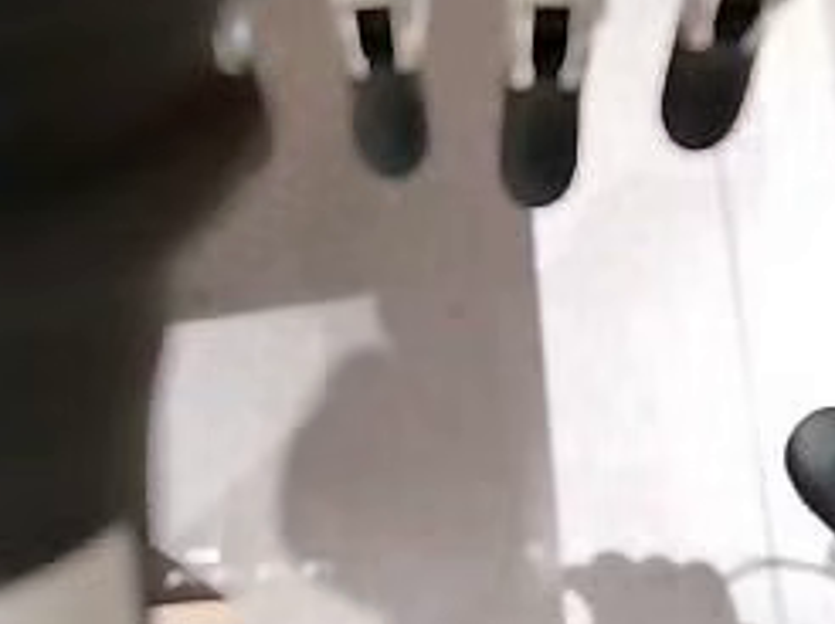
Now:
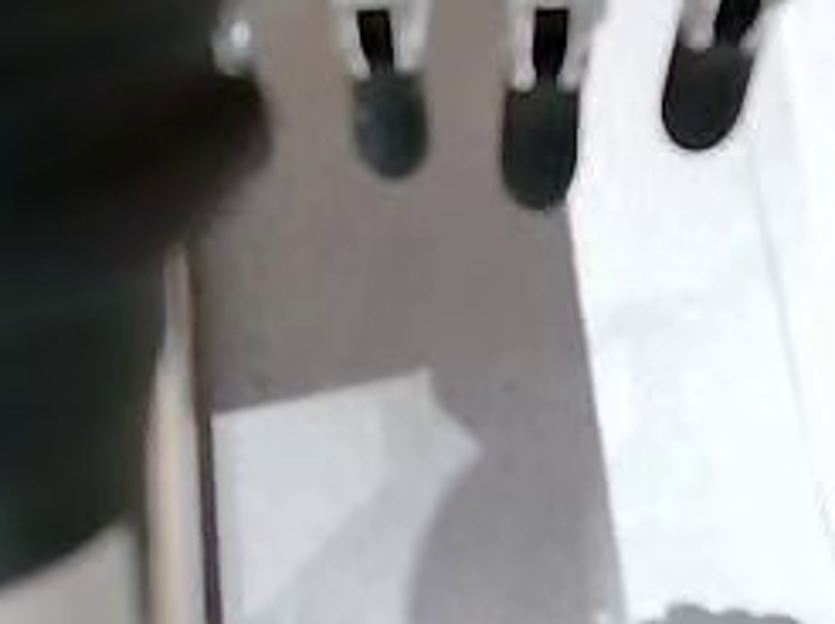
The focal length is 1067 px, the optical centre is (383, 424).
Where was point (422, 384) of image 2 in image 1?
[367, 309]
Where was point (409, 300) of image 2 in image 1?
[357, 218]
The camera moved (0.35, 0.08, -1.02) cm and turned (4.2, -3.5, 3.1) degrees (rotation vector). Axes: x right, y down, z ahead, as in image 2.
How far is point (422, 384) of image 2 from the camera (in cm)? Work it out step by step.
In image 1: (367, 309)
Lens distortion: small
Corrected for the turn = (367, 309) rotated by (-4.2, 3.5, -3.1) degrees = (428, 387)
Disparity in x = 428 − 422 = 6 px, too small to triangulate
Depth by eye ≈ 69.3 cm
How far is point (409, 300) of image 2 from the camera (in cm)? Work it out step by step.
In image 1: (357, 218)
Lens distortion: small
Corrected for the turn = (357, 218) rotated by (-4.2, 3.5, -3.1) degrees = (413, 298)
Disparity in x = 413 − 409 = 4 px, too small to triangulate
Depth by eye ≈ 70.5 cm
